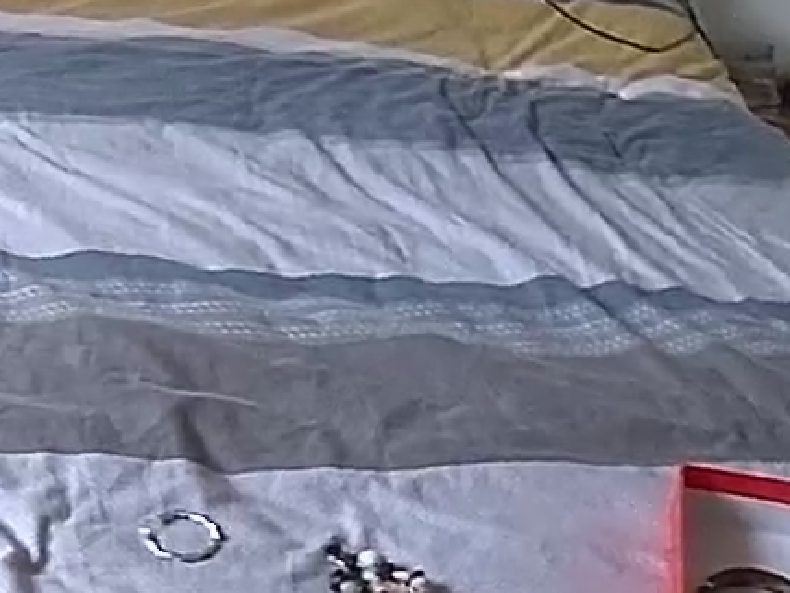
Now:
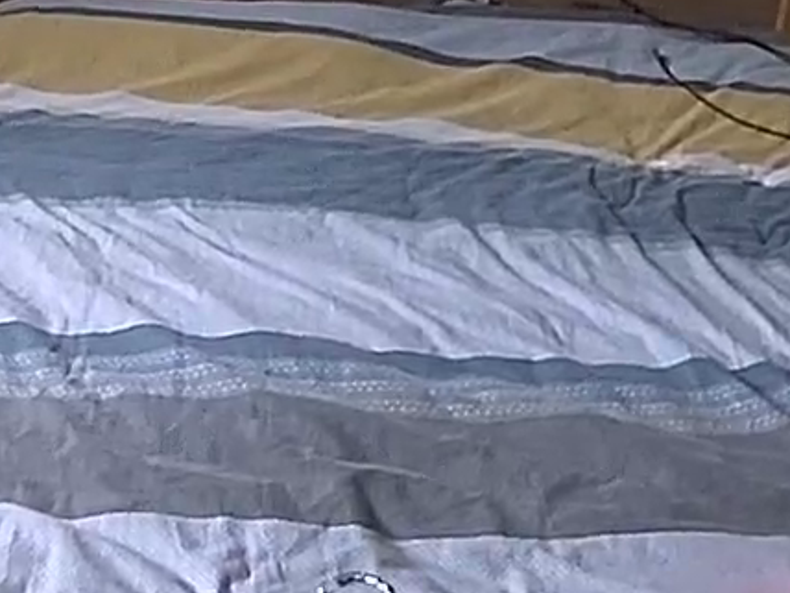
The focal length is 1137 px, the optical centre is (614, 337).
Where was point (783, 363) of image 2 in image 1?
[636, 281]
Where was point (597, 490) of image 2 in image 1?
[436, 417]
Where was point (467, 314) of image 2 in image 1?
[306, 230]
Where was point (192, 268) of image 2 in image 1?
[24, 186]
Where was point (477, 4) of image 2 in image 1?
out of view
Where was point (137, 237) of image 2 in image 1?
out of view
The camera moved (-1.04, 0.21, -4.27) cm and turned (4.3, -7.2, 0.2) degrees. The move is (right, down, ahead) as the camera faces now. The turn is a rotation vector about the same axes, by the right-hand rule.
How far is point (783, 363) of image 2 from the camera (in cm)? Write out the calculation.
In image 1: (636, 281)
Lens distortion: small
Corrected for the turn = (636, 281) rotated by (-4.3, 7.2, -0.2) degrees = (780, 366)
Disparity in x = 780 - 783 = -3 px, too small to triangulate
Depth by eye ~ 100.5 cm
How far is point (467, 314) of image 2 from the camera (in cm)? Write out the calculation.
In image 1: (306, 230)
Lens distortion: too large to triangulate
Depth by eye ~ 99.7 cm
